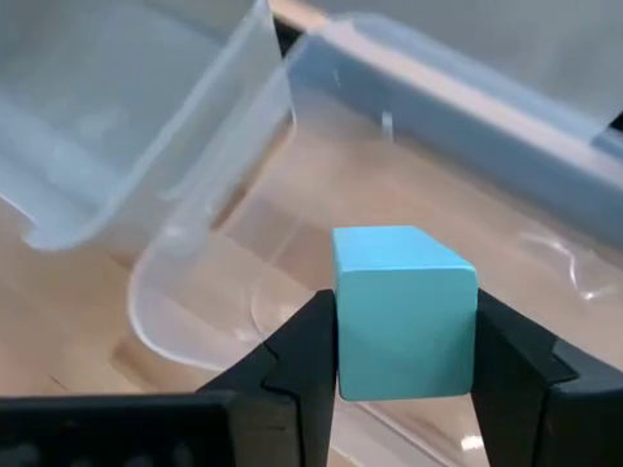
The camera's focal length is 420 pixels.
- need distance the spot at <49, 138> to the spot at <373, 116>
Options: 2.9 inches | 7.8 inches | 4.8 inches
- 7.8 inches
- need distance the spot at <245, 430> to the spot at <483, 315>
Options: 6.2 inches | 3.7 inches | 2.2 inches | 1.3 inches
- 2.2 inches
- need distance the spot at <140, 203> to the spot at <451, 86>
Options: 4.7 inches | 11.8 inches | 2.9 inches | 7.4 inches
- 7.4 inches
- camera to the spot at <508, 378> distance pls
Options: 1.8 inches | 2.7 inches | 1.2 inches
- 2.7 inches
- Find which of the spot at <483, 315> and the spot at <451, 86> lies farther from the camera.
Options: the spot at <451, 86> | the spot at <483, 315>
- the spot at <451, 86>
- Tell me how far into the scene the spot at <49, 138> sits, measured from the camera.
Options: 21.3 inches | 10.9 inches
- 10.9 inches
